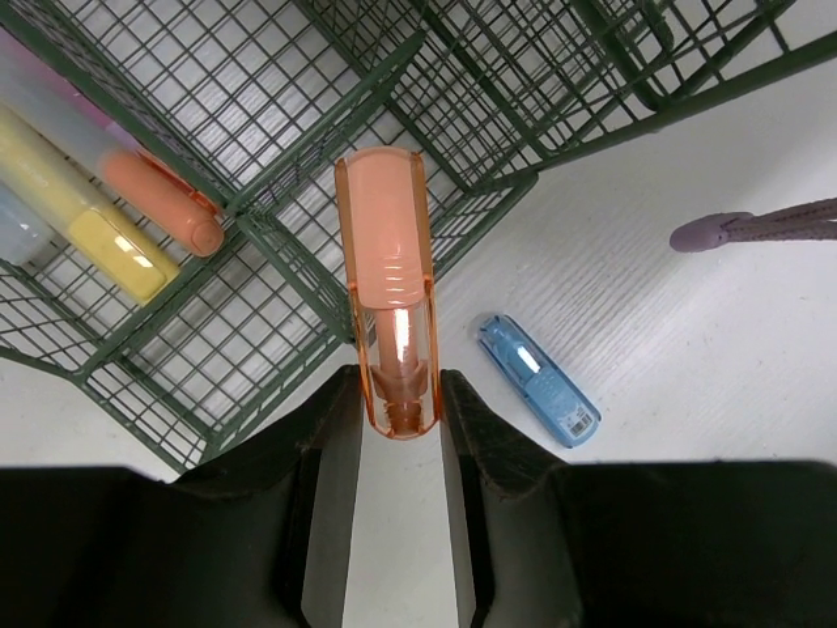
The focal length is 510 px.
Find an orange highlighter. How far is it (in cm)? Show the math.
Position in the image: (382, 189)
Edges: (377, 148), (404, 439)
Size in pixels = √((404 − 377)² + (439 − 148)²) = 292 px
Real size ≈ 8.5 cm
Distance from the camera = focal length × real size ÷ size in pixels = 510 × 8.5 ÷ 292 = 14.8 cm
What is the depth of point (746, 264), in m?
0.293
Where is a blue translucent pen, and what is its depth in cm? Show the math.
Position in the image: (553, 398)
Edges: (482, 321), (589, 438)
Size in pixels = √((589 − 482)² + (438 − 321)²) = 159 px
Real size ≈ 8.6 cm
Distance from the camera = focal length × real size ÷ size in pixels = 510 × 8.6 ÷ 159 = 27.6 cm
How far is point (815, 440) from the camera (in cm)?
31.8
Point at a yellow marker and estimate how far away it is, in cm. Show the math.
Position in the image: (35, 170)
Edges: (53, 226), (92, 186)
Size in pixels = √((92 − 53)² + (226 − 186)²) = 56 px
Real size ≈ 2.3 cm
Distance from the camera = focal length × real size ÷ size in pixels = 510 × 2.3 ÷ 56 = 20.9 cm
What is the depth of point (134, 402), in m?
0.241
